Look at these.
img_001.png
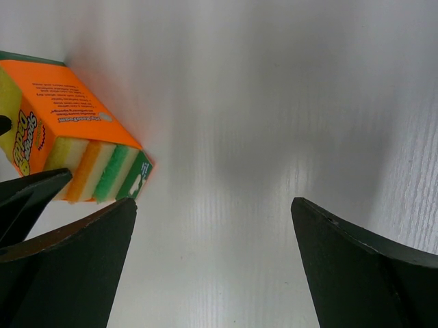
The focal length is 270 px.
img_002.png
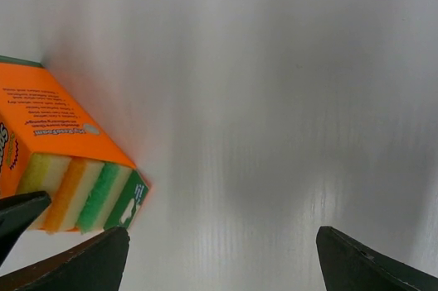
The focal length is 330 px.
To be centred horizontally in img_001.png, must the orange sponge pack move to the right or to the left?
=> Right.
